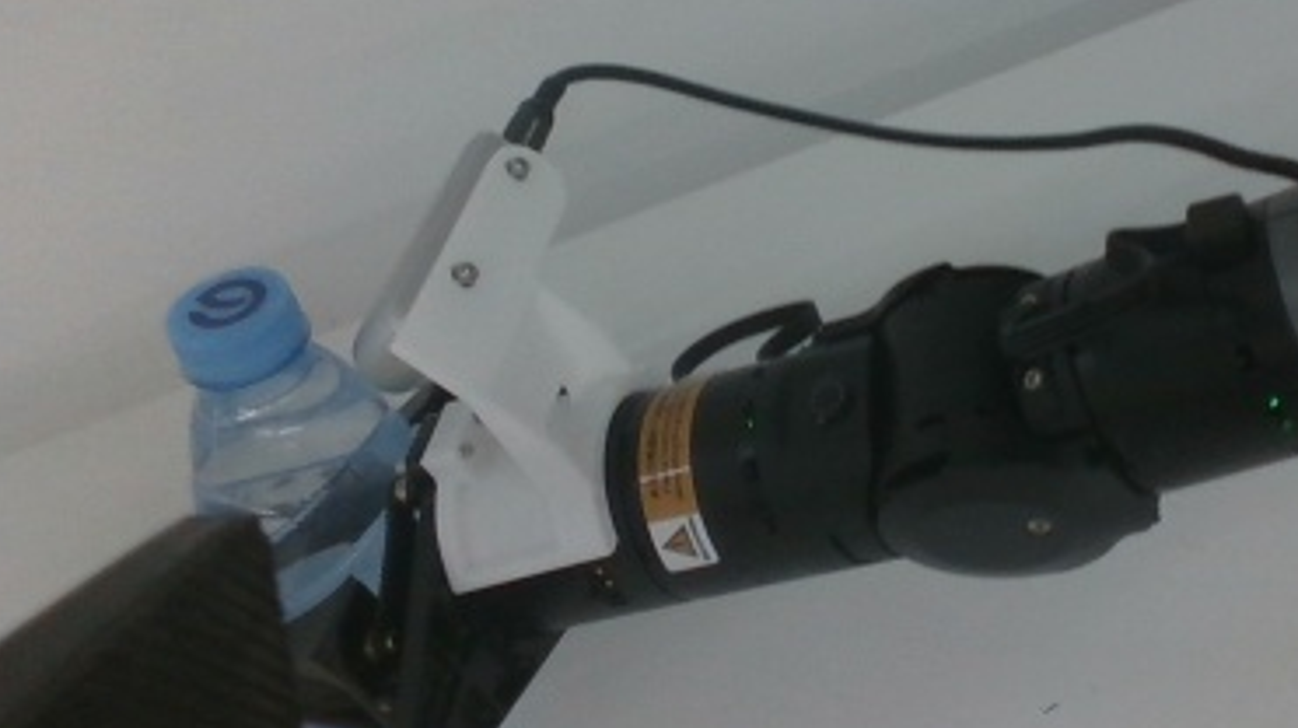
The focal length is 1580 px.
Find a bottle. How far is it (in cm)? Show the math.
Position in the image: (299, 435)
Edge pixels: (173, 307), (379, 563)
Size in the image = √((379 − 173)² + (563 − 307)²) = 329 px
Real size ≈ 8.5 cm
Depth = focal length × real size ÷ size in the image = 1580 × 8.5 ÷ 329 = 40.8 cm
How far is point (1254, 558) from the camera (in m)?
0.55
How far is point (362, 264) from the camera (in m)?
0.71
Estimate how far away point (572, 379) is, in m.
0.41
